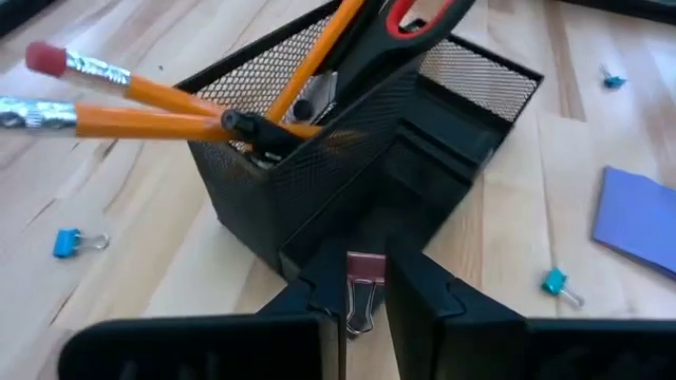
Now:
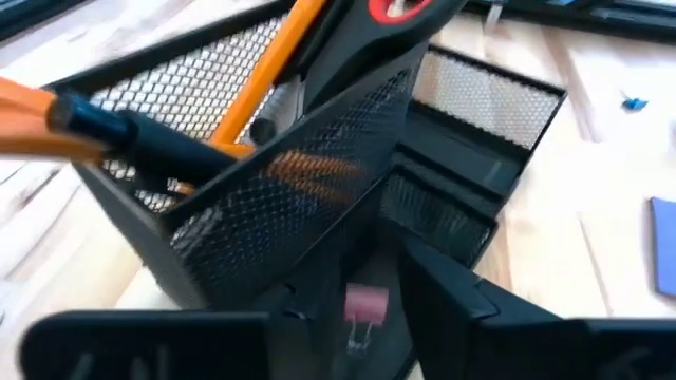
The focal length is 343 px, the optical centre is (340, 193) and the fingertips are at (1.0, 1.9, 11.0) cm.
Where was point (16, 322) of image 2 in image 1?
[116, 244]
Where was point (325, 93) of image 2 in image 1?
[353, 89]
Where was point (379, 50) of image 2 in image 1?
[391, 55]
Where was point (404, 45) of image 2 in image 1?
[409, 55]
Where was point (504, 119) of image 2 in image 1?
[492, 96]
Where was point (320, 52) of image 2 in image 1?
[348, 54]
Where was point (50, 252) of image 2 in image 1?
[134, 193]
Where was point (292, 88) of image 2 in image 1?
[325, 78]
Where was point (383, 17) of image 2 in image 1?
[395, 34]
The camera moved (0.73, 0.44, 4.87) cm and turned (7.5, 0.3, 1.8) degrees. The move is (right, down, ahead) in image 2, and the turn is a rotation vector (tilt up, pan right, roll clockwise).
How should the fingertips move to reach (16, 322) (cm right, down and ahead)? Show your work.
Match in image 1: (116, 244)
Lens distortion: small
Without the rotation = (116, 244) rotated by (-7.5, -0.3, -1.8) degrees = (109, 299)
Disparity in x = 109 − 16 = 93 px
Pixels from centre = 109 − 340 = -231 px
Depth = (focal length × move right − pixels from centre × move ahead) / disparity = (343 × 0.73 − (-231) × 4.87) / 93 = (250.39 − (-1124.97)) / 93 = 1375.36 / 93 = 14.8 cm
Right of the camera = (x − centre x) × depth / focal length = (16 − 340) × 14.8 / 343 = -14.0 cm
Down from the camera = (y − centre y) × depth / focal length = (322 − 193) × 14.8 / 343 = 5.6 cm
From the fingertips = (right, down, depth) − fingertips = (-14.0, 5.6, 14.8) − (1.0, 1.9, 11.0) = (-15.0, 3.7, 3.8) cm
Is that point where the fingertips would close? no
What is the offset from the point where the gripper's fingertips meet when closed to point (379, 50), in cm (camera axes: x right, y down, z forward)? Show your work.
Match in image 1: (391, 55)
Lens distortion: small
Without the rotation = (391, 55) rotated by (-7.5, -0.3, -1.8) degrees = (384, 103)
Disparity in y = 103 − 50 = 53 px
Pixels from centre = 103 − 193 = -90 px
Depth = (focal length × move down − pixels from centre × move ahead) / disparity = (343 × 0.44 − (-90) × 4.87) / 53 = (150.92 − (-438.3)) / 53 = 589.22 / 53 = 11.1 cm
Right of the camera = (x − centre x) × depth / focal length = (379 − 340) × 11.1 / 343 = 1.3 cm
Down from the camera = (y − centre y) × depth / focal length = (50 − 193) × 11.1 / 343 = -4.6 cm
From the fingertips = (right, down, depth) − fingertips = (1.3, -4.6, 11.1) − (1.0, 1.9, 11.0) = (0.3, -6.5, 0.1) cm
Is that point where the fingertips would close? no
